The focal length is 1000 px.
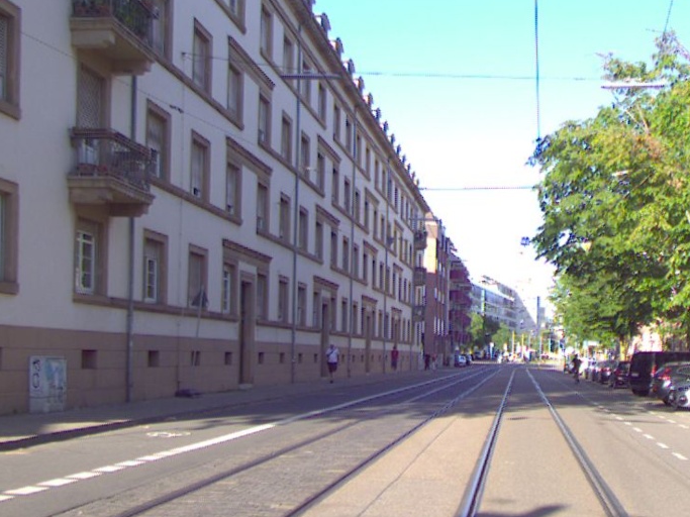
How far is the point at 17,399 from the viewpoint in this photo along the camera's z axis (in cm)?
1936

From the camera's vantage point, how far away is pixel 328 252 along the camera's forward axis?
49868mm

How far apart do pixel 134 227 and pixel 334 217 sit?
26.5 m

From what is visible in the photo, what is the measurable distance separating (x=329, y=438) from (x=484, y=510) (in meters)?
7.39

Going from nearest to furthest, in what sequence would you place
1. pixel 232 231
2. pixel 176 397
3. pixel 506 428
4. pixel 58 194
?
pixel 506 428, pixel 58 194, pixel 176 397, pixel 232 231

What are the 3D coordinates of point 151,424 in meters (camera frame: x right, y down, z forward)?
(-3.68, 3.06, 19.02)

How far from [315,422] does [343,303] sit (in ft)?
117

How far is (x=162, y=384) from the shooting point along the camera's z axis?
27.0m

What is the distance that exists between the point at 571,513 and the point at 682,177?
23.7 metres

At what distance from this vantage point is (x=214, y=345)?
31.6 m

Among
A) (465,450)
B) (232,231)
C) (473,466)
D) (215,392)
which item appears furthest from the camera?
(232,231)

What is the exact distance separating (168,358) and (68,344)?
618cm

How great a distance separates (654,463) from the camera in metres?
13.9

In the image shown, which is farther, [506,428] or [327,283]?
[327,283]

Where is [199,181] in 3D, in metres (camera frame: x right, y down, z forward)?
(-4.36, -2.19, 30.86)

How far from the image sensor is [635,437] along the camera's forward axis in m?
18.4

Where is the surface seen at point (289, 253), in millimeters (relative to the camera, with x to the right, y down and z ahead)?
(-2254, -143, 41636)

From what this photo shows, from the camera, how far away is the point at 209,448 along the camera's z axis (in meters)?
14.6

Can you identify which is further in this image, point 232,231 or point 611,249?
point 611,249

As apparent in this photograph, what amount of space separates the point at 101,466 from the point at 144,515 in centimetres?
369

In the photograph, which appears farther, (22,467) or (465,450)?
(465,450)

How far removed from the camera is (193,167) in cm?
3034

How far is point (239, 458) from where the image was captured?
43.8ft
